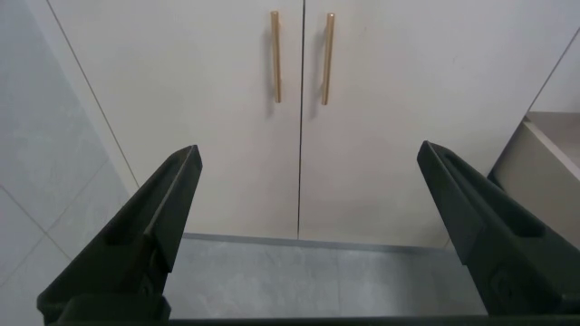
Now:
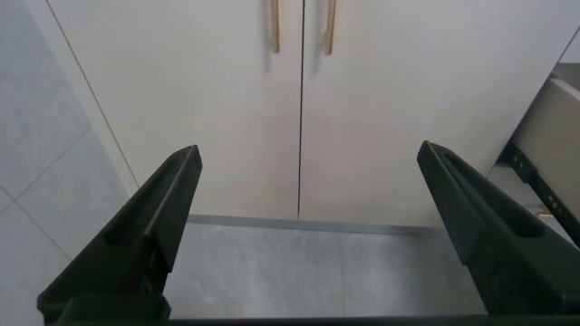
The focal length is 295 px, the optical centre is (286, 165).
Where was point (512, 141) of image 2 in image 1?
[493, 174]
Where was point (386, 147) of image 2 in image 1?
[378, 178]
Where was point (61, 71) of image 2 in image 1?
[83, 113]
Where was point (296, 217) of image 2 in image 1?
[296, 236]
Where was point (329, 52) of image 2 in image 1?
[325, 102]
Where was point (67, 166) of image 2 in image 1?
[87, 196]
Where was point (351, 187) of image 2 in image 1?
[346, 212]
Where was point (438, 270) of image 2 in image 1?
[428, 285]
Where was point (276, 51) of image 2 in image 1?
[278, 100]
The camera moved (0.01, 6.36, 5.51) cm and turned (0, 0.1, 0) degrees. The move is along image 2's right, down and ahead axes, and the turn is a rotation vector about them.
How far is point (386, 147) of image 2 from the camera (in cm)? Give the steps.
In image 1: (378, 178)
Lens distortion: small
With the camera's turn undone = (378, 178) rotated by (0, -0.1, 0) degrees = (377, 178)
Shift in y = 178 − 147 = 31 px
Pixels from centre = 178 − 165 = 13 px
Depth = (focal length × move down − pixels from centre × move ahead) ÷ shift = (295 × 6.36 − 13 × 5.51) ÷ 31 = (1876.2 − 71.63) ÷ 31 = 1804.57 ÷ 31 = 58.2 cm
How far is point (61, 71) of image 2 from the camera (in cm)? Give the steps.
In image 1: (83, 113)
Lens distortion: small
With the camera's turn undone = (83, 113) rotated by (0, -0.1, 0) degrees = (82, 113)
Shift in y = 113 − 71 = 42 px
Pixels from centre = 113 − 165 = -52 px
Depth = (focal length × move down − pixels from centre × move ahead) ÷ shift = (295 × 6.36 − (-52) × 5.51) ÷ 42 = (1876.2 − (-286.52)) ÷ 42 = 2162.72 ÷ 42 = 51.5 cm
